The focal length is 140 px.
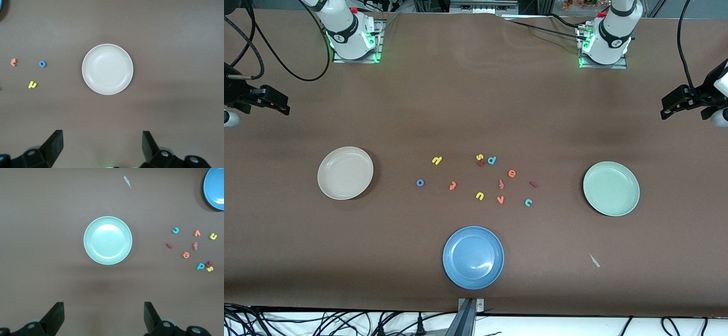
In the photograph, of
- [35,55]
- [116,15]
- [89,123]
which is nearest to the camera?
[116,15]

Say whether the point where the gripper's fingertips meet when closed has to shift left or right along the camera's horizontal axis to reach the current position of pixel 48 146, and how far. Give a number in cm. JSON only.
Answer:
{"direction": "left", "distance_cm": 4.5}

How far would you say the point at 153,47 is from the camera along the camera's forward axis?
1.733 ft

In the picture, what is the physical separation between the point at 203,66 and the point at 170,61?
0.444 feet

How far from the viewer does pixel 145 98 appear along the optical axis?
1.883ft

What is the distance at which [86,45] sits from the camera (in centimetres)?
53.0

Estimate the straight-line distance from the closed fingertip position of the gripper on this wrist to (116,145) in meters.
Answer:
0.514

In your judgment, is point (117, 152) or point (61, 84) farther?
point (117, 152)

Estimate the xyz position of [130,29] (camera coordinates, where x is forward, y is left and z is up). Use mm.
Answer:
(515, -67, 210)

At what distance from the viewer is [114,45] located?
20.76 inches

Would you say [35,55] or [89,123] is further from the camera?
[89,123]

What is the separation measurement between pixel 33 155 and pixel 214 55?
0.652m

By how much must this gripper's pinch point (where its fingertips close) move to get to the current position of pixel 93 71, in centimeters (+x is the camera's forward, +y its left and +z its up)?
(38.0, 6.9, 11.2)

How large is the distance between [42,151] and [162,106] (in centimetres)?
54.2

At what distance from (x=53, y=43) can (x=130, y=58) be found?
30.8cm

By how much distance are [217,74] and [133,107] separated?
366mm

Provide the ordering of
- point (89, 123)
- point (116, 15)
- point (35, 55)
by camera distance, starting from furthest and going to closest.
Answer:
point (89, 123), point (35, 55), point (116, 15)

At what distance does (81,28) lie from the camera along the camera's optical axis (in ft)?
1.692

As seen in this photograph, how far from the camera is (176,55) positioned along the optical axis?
1.749 feet

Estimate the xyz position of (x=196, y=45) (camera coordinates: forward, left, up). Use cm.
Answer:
(52.4, -32.5, 15.2)

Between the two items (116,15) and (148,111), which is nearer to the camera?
(116,15)

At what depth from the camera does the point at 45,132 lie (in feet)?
2.027

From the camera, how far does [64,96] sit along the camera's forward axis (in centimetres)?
57.8

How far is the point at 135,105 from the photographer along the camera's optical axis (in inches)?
22.86

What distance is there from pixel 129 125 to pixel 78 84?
0.289 m

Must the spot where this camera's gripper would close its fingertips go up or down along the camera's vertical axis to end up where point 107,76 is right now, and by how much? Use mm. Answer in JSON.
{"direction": "up", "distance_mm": 92}

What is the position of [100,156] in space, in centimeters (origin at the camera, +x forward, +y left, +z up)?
(64.1, 5.8, -34.2)
